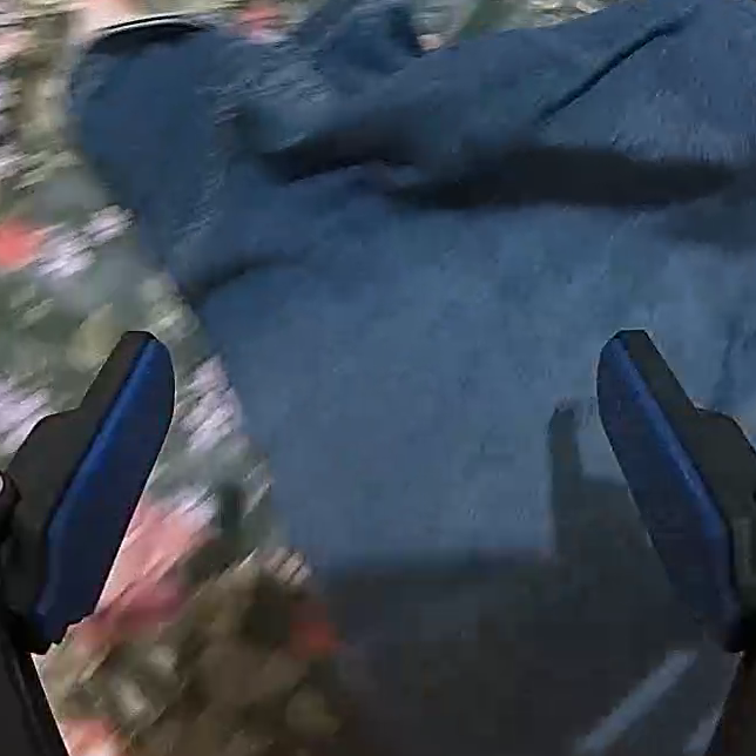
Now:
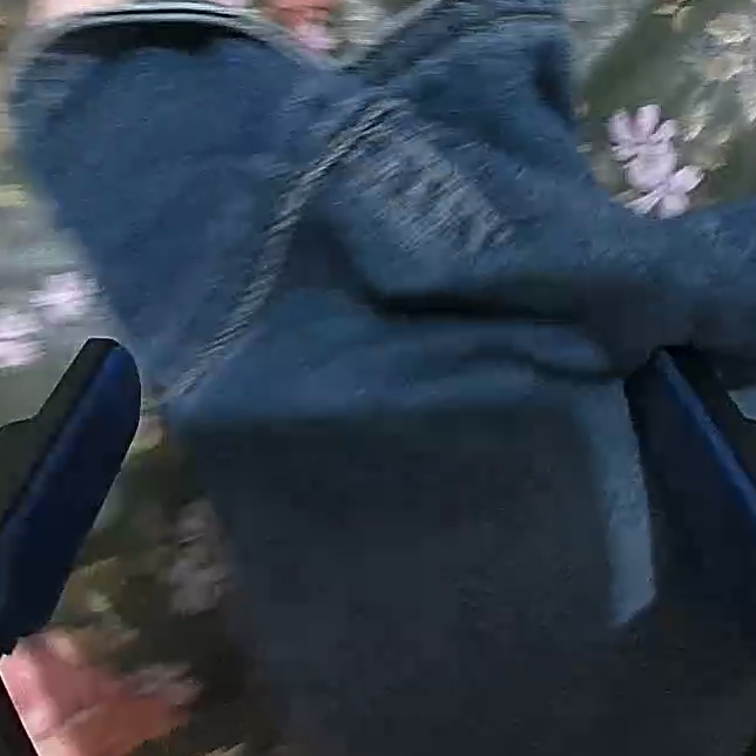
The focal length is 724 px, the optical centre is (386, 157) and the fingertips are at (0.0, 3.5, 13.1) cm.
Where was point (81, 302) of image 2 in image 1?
[122, 225]
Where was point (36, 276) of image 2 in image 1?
[88, 211]
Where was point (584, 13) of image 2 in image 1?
[443, 3]
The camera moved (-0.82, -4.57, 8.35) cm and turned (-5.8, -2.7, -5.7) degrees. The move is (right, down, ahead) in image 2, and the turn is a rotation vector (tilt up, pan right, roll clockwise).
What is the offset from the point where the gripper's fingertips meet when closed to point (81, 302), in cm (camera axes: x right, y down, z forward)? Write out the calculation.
Same point in image 1: (122, 225)
Lens distortion: large, but it mostly cancels out here
With the camera's turn undone = (122, 225) rotated by (5.8, 2.7, 5.7) degrees = (159, 127)
Shift in y = 127 - 302 = -175 px
Pixels from centre = 127 - 157 = -30 px
Depth = (focal length * move down - pixels from centre * move ahead) / shift = (724 * (-4.57) - (-30) * 8.35) / (-175) = (-3308.68 - (-250.5)) / (-175) = -3058.18 / (-175) = 17.5 cm
Right of the camera: about -8.0 cm
Down from the camera: about 3.8 cm
Offset = (right, down, depth) - fingertips = (-8.0, 3.8, 17.5) - (0.0, 3.5, 13.1) = (-8.0, 0.3, 4.4) cm
Would closing now pinch that exact spot? no
